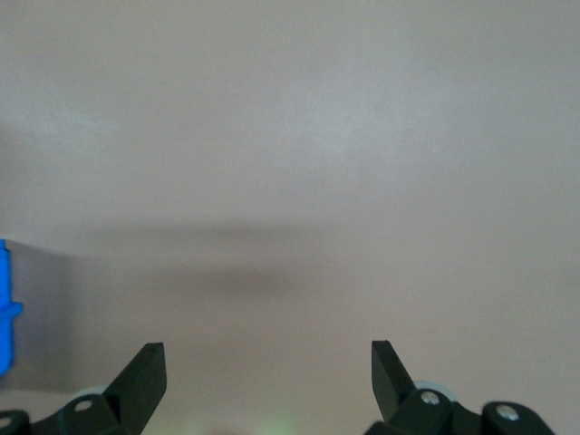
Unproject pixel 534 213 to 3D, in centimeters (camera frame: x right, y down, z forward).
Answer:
(40.9, -0.9, 58.7)

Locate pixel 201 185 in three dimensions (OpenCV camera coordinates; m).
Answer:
(-0.154, -0.057, 0.597)

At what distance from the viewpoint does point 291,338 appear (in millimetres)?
631

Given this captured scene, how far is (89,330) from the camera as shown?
25.20 inches

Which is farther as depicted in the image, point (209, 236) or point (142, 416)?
point (209, 236)

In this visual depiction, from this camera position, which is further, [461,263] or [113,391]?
[461,263]

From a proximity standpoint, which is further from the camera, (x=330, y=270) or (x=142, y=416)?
(x=330, y=270)

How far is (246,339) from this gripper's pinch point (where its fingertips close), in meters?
0.501

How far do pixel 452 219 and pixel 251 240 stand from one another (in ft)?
1.131

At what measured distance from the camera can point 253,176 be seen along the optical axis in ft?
1.942

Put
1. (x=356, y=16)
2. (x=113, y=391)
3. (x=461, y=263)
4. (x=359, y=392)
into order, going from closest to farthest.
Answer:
1. (x=113, y=391)
2. (x=356, y=16)
3. (x=461, y=263)
4. (x=359, y=392)

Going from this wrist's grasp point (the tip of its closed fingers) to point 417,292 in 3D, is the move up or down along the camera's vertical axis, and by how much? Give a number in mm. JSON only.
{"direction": "down", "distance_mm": 69}

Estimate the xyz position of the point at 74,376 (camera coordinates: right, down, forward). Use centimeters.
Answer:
(-41.0, 29.7, 65.4)

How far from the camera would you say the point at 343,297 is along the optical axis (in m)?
0.618

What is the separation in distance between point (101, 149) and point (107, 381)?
429 mm

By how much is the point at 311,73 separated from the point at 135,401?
542 millimetres

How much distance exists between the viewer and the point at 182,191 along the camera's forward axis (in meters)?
0.599

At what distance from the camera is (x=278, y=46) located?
0.561 meters

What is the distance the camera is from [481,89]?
562 millimetres

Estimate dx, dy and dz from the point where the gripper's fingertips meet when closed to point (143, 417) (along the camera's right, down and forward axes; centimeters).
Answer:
(-4.3, 1.2, -3.8)

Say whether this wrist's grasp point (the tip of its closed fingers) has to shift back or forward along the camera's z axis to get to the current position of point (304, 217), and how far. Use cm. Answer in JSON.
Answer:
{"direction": "forward", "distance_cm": 43.6}

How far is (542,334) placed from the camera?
24.31 inches

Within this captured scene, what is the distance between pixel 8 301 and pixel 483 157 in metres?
0.861

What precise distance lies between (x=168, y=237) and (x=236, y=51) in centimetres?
33.3

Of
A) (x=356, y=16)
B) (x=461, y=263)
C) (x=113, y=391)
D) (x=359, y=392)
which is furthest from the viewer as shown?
(x=359, y=392)

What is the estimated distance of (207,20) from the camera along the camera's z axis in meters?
0.558

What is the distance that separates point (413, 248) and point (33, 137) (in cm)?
67.8
